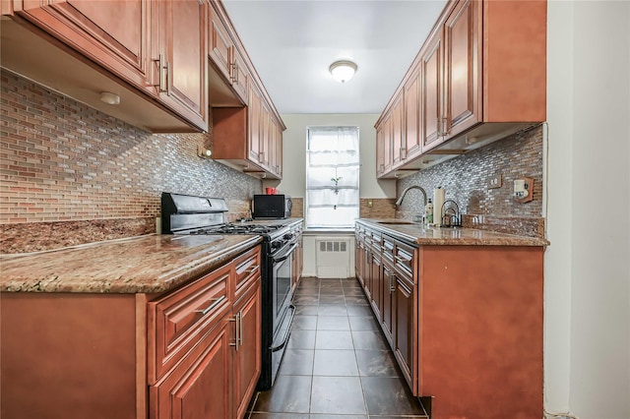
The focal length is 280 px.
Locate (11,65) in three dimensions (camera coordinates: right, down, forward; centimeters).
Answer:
(-97, -46, 90)

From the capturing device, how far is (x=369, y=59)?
9.25 feet

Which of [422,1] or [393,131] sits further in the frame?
[393,131]

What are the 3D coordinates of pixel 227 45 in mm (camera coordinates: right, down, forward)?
(-601, -1131, 1947)

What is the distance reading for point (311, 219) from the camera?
453 cm

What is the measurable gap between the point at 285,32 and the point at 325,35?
343 mm

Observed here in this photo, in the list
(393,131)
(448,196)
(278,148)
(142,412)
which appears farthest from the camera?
(278,148)

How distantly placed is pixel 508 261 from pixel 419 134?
126 cm

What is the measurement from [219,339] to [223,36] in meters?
1.84

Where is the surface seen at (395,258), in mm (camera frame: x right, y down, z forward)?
(537, 326, 1888)

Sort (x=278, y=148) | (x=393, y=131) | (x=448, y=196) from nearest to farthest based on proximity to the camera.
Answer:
1. (x=448, y=196)
2. (x=393, y=131)
3. (x=278, y=148)

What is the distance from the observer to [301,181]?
14.8 ft

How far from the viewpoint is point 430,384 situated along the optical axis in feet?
4.81

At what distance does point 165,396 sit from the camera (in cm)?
71

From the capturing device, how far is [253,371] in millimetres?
1517

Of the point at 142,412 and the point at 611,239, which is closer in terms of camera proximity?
the point at 142,412

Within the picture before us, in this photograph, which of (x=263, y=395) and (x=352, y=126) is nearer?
(x=263, y=395)

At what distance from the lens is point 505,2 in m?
1.41

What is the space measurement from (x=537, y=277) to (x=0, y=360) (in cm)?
202

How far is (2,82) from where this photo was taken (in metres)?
0.92

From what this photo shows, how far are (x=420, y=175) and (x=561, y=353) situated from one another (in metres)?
2.27

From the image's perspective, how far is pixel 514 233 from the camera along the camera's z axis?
1.66 m

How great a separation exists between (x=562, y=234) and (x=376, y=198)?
3.03 metres
